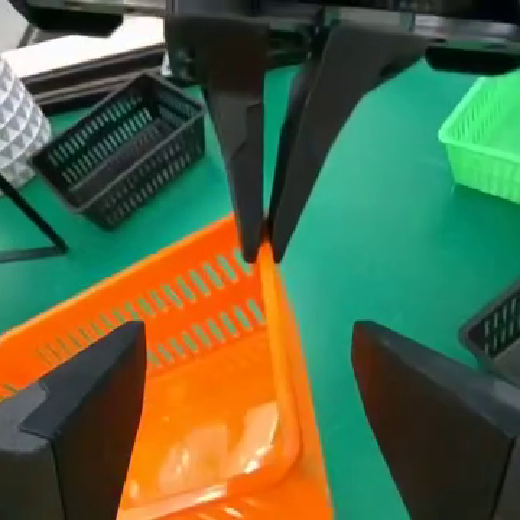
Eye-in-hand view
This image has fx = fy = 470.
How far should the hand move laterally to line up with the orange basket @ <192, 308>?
left: 0.7 inches
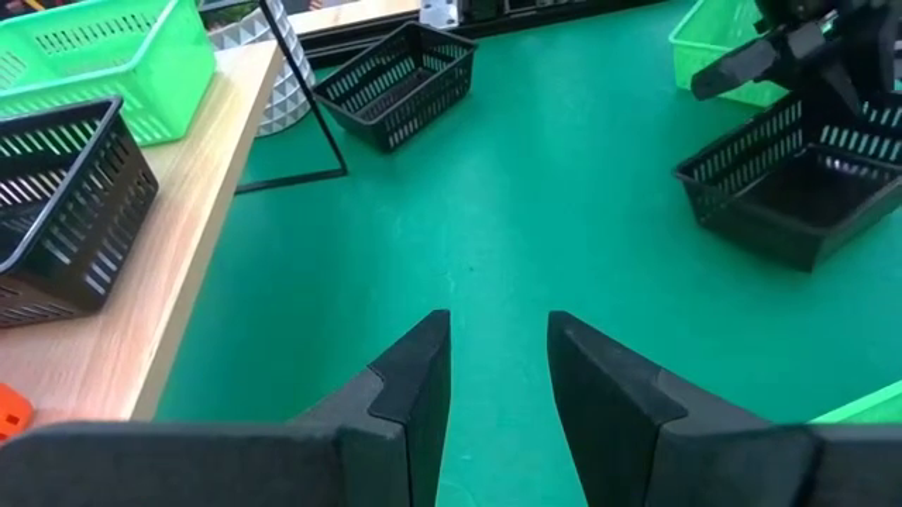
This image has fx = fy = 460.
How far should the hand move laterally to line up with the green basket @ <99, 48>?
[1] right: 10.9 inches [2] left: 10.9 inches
[2]
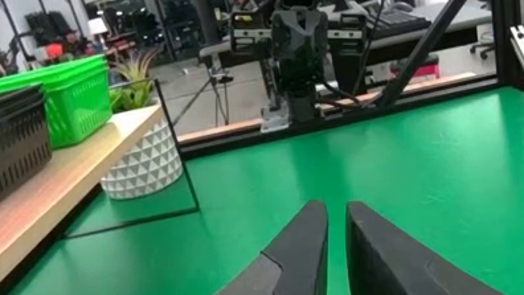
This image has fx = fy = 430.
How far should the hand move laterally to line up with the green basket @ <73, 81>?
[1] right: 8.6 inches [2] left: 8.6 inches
[2]
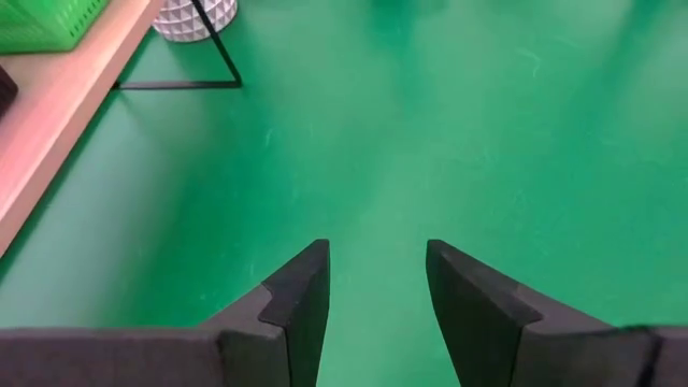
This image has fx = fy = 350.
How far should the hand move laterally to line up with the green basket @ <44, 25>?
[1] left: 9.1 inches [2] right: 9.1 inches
[1]
